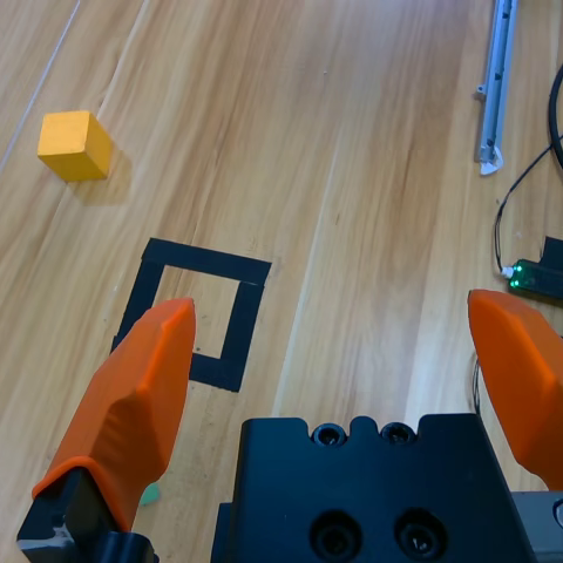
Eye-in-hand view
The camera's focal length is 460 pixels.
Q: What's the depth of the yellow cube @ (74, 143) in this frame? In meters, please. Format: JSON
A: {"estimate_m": 0.357}
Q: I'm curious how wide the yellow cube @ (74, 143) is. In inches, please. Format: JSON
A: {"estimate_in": 2.1}
